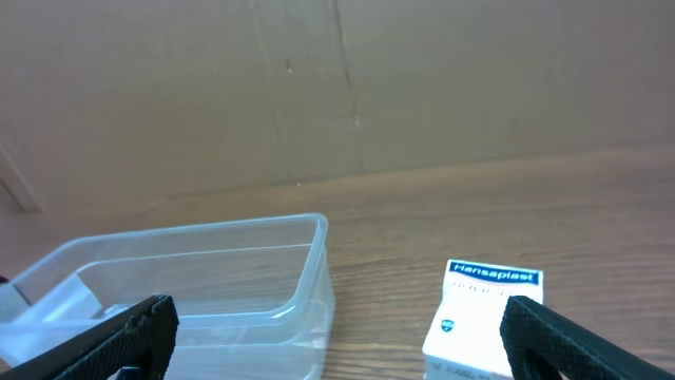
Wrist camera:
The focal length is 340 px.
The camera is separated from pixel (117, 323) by 7.3 cm.
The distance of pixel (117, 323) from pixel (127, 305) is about 42.2 cm.
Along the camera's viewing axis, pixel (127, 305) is 42.1 cm out.
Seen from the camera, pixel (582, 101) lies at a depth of 52.9 cm.
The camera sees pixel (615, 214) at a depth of 39.1 cm.
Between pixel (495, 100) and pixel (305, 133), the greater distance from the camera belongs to pixel (305, 133).
